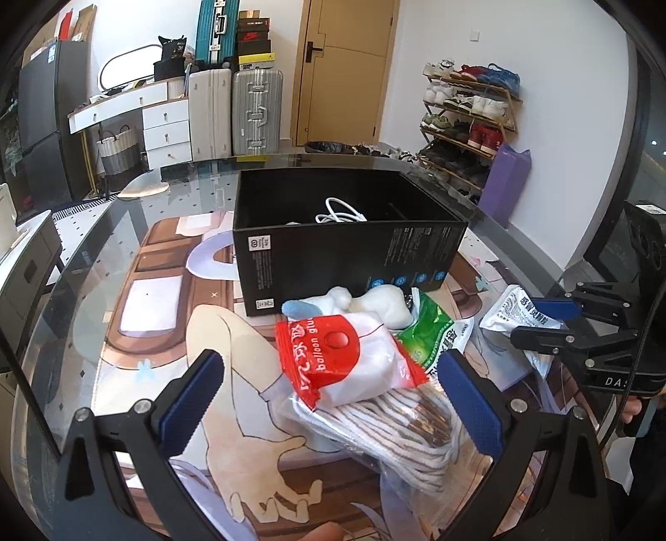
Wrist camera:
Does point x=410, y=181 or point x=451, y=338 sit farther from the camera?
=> point x=410, y=181
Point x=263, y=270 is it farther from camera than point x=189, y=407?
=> yes
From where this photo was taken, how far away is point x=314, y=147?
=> about 123.8 cm
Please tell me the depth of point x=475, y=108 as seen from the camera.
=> about 107.7 cm
